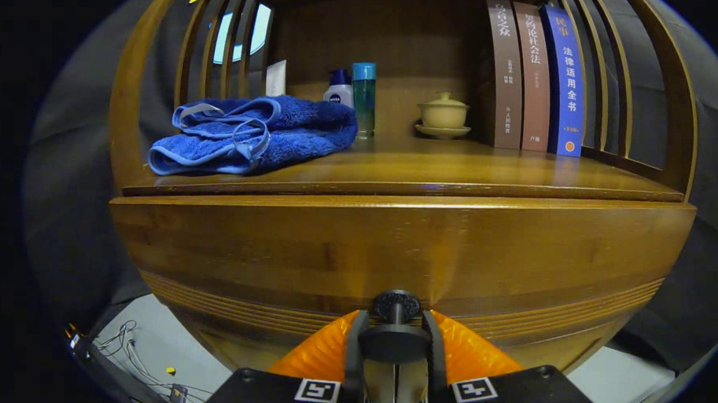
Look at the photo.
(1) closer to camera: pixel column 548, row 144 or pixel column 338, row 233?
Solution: pixel column 338, row 233
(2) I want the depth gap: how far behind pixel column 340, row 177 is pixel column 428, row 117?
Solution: around 8.1 inches
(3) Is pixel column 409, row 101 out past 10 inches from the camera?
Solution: yes
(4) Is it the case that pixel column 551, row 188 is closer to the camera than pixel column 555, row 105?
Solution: yes
